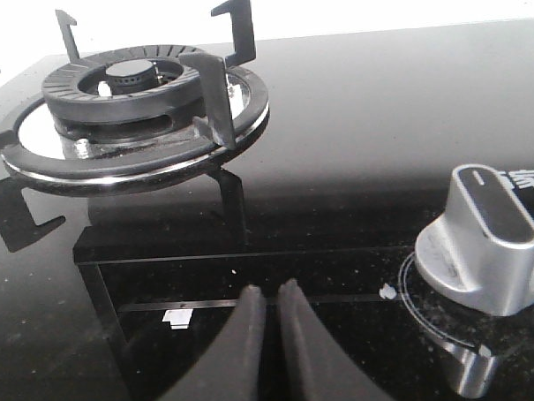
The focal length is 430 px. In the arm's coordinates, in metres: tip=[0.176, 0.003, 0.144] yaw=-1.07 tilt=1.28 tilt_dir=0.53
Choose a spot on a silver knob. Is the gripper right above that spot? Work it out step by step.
Silver knob: pixel (487, 243)
Where the gripper would land: (275, 386)
Error right in the image: about 0.066 m
Error up in the image: about 0.024 m
Image right, in the arm's axes = (cos(yaw), sin(yaw)) = (cos(-1.07), sin(-1.07)) = (0.480, -0.877)
Image up, in the arm's axes = (-sin(yaw), cos(yaw)) = (0.877, 0.480)
Move = error right * image right + error up * image up = 0.066 * (0.480, -0.877) + 0.024 * (0.877, 0.480) = (0.053, -0.046) m
Goal = tip + move = (0.176, 0.003) + (0.053, -0.046) = (0.229, -0.043) m
Distance to move = sqrt(0.053^2 + (-0.046)^2) = 0.070 m
Lined up (within 0.02 m)? 0.070 >= 0.02, so no
